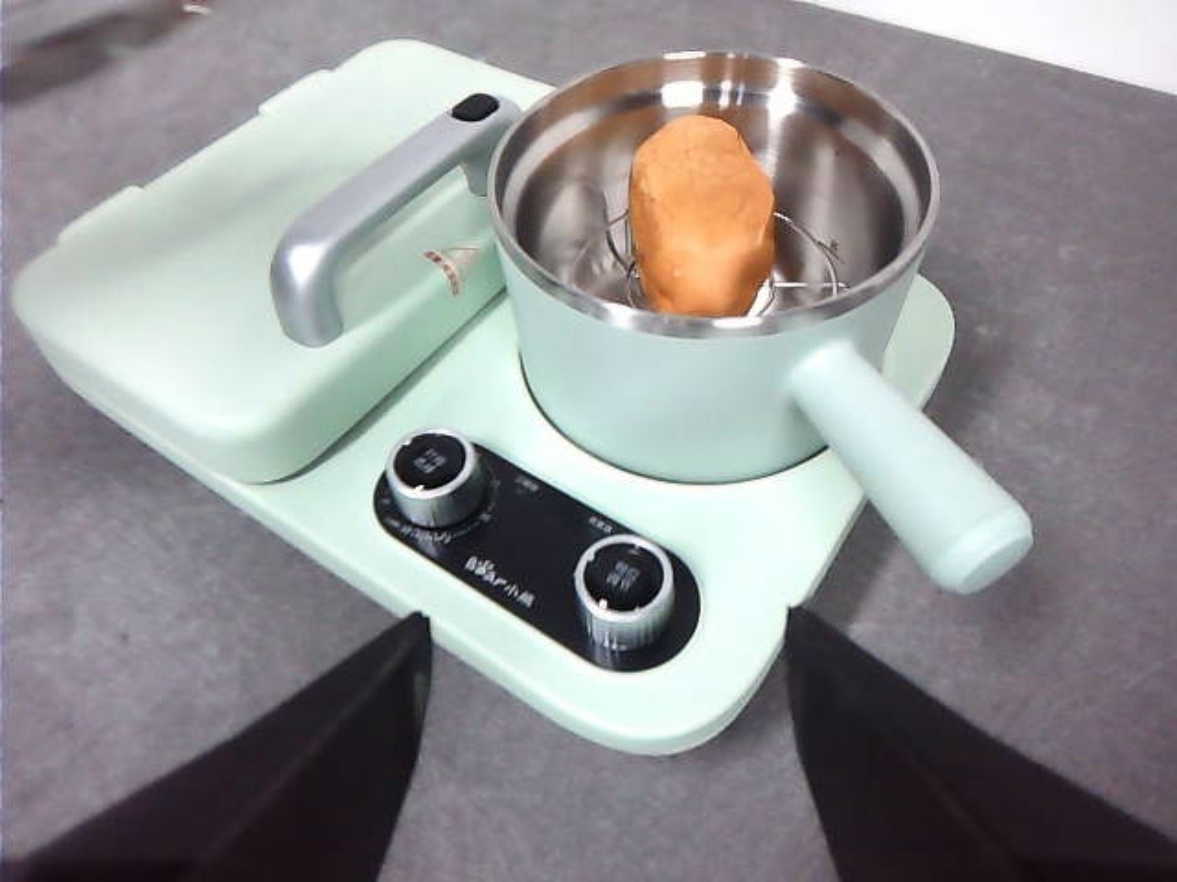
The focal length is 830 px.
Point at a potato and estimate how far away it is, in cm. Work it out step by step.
Position in the image: (701, 210)
Opposite edges: (631, 215), (771, 215)
Apparent size = 771 - 631 = 140 px
Actual size ≈ 5.0 cm
Distance = focal length × actual size / apparent size = 830 × 5.0 / 140 = 29.6 cm
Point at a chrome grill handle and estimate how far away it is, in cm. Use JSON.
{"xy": [381, 188], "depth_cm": 32.0}
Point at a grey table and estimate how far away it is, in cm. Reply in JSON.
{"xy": [166, 623], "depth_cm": 35.1}
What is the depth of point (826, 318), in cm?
25.7
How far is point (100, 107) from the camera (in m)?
0.611
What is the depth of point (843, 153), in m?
0.318
